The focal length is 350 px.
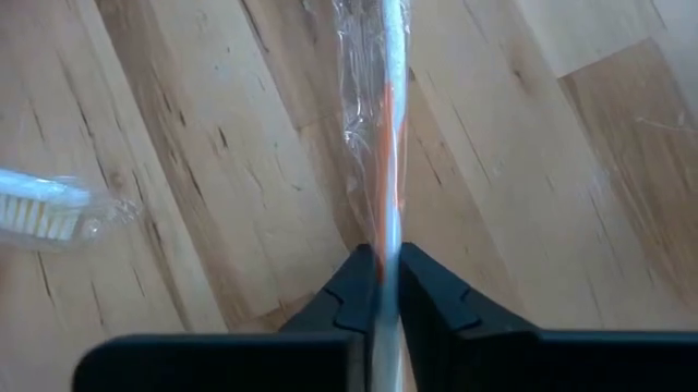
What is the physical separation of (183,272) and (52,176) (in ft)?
0.166

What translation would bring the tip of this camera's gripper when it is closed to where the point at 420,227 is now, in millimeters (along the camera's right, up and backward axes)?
(10, 9, -2)

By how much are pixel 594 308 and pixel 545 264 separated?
0.82 inches

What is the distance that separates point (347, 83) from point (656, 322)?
4.88 inches

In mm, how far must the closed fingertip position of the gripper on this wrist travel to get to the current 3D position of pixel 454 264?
20

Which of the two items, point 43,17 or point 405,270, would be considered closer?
point 405,270

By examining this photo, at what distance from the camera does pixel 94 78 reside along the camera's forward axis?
0.112 meters

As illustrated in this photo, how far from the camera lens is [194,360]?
35 mm

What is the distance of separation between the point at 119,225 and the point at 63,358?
0.042 m

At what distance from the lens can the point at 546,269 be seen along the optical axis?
0.111 metres

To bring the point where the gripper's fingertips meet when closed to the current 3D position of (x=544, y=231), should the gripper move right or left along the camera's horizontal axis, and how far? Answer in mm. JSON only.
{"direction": "right", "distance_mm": 49}

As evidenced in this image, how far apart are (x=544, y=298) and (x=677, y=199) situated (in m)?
0.055

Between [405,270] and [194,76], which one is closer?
[405,270]

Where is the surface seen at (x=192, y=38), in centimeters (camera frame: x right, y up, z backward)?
(-5.3, 5.1, -11.4)

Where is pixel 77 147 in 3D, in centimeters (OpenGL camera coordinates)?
(-8.7, 1.5, -11.0)

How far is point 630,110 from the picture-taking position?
11.6 cm

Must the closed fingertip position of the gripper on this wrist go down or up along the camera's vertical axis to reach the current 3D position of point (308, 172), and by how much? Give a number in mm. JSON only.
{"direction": "up", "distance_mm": 26}

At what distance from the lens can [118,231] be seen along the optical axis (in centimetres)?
10.8

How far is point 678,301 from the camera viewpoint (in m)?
0.111

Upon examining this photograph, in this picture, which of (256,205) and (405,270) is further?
(256,205)

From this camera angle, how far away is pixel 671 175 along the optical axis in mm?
115

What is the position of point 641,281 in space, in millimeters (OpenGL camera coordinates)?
(91, -27, -112)

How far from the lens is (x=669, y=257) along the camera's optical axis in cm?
11.2

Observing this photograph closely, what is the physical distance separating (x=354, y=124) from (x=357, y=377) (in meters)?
0.080

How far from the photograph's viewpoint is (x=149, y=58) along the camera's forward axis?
113mm
